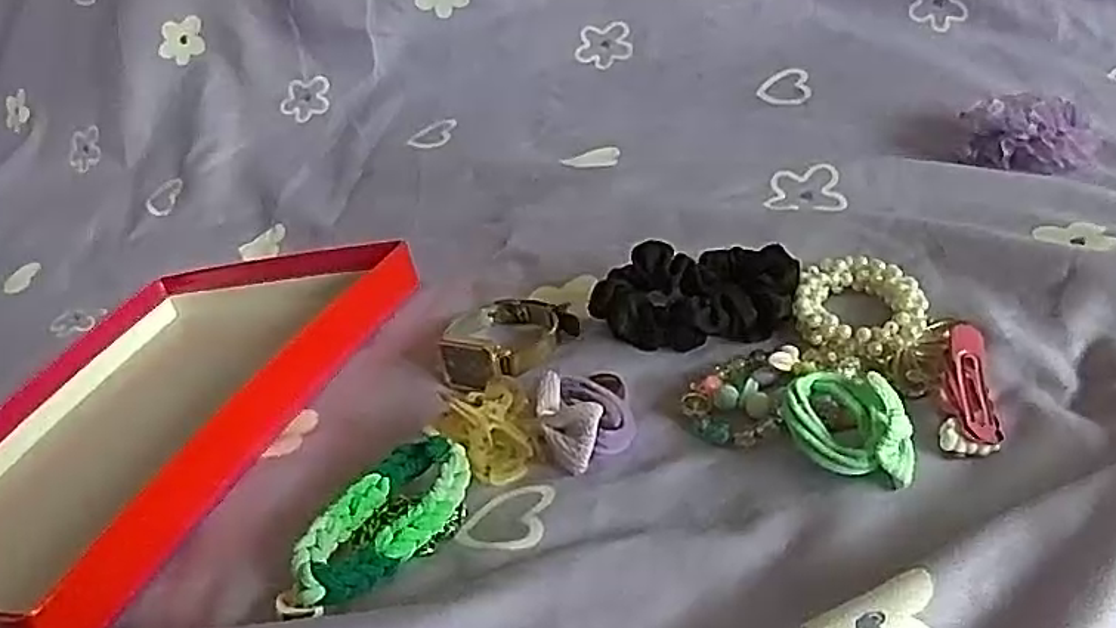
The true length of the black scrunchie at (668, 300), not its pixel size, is 8.6 cm.
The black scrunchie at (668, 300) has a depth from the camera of 39.0 cm.
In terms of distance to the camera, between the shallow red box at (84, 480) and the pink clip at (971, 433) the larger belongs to the shallow red box.
